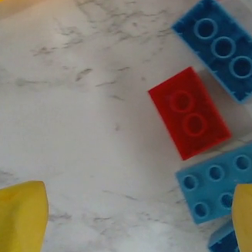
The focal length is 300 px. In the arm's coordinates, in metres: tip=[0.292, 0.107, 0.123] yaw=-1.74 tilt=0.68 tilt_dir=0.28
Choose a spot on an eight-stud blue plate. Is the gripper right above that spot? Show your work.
Eight-stud blue plate: at (239, 176)
Spot straight below the gripper: (191, 168)
Error right in the picture ≈ 0.027 m
Error up in the picture ≈ -0.003 m
Picture right, in the arm's axes = (cos(yaw), sin(yaw)) = (cos(-1.74), sin(-1.74)) = (-0.168, -0.986)
Picture up, in the arm's axes = (-sin(yaw), cos(yaw)) = (0.986, -0.168)
Move = error right · picture right + error up · picture up = 0.027 · (-0.168, -0.986) + (-0.003) · (0.986, -0.168) = (-0.007, -0.026) m
Target = tip + move = (0.292, 0.107) + (-0.007, -0.026) = (0.285, 0.081) m
Length of the move = √((-0.007)² + (-0.026)²) = 0.027 m
Lined up (within 0.02 m)? 0.027 ≥ 0.02, so no
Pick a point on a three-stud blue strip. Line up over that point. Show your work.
Three-stud blue strip: at (227, 47)
Spot straight below the gripper: (191, 168)
Error right in the picture ≈ 0.023 m
Error up in the picture ≈ 0.072 m
Picture right, in the arm's axes = (cos(yaw), sin(yaw)) = (cos(-1.74), sin(-1.74)) = (-0.168, -0.986)
Picture up, in the arm's axes = (-sin(yaw), cos(yaw)) = (0.986, -0.168)
Move = error right · picture right + error up · picture up = 0.023 · (-0.168, -0.986) + 0.072 · (0.986, -0.168) = (0.067, -0.035) m
Target = tip + move = (0.292, 0.107) + (0.067, -0.035) = (0.359, 0.072) m
Length of the move = √(0.067² + (-0.035)²) = 0.076 m
Lined up to begin with (within 0.02 m)? 0.076 ≥ 0.02, so no
